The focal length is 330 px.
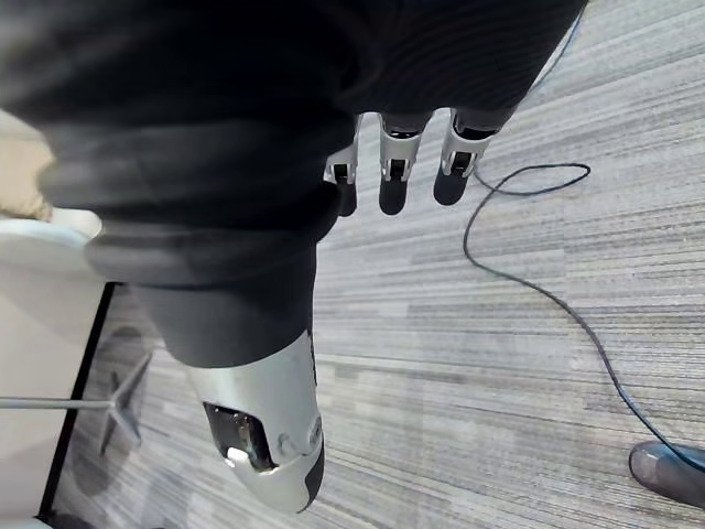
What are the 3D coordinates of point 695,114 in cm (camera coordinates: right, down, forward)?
(61.2, -28.4, 56.0)

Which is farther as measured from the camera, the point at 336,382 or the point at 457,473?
the point at 336,382

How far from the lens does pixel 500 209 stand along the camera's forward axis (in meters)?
0.712

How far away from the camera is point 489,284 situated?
2.230 feet

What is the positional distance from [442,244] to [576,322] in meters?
0.302

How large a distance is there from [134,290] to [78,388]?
6.937 ft

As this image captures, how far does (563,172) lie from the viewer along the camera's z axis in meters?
0.664

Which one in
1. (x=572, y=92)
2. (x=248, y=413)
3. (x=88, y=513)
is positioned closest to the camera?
(x=248, y=413)

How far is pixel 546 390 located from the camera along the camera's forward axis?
57.3 centimetres

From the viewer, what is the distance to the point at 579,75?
699 mm

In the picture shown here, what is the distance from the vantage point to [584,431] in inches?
20.85

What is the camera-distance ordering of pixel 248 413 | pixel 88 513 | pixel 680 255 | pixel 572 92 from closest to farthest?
1. pixel 248 413
2. pixel 680 255
3. pixel 572 92
4. pixel 88 513

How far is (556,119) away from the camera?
0.700 meters

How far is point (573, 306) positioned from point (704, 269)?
18.5cm

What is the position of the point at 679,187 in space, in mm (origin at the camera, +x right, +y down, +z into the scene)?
(563, -150, 549)

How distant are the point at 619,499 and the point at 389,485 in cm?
38.1

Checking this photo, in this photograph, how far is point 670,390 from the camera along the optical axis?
48.6cm

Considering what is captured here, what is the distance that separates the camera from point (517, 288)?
64.8cm

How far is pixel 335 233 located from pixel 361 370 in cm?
40.0

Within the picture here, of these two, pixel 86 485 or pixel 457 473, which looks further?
pixel 86 485

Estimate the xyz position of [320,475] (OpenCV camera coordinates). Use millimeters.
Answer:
(-6, 52, 87)

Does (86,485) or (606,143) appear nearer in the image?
(606,143)
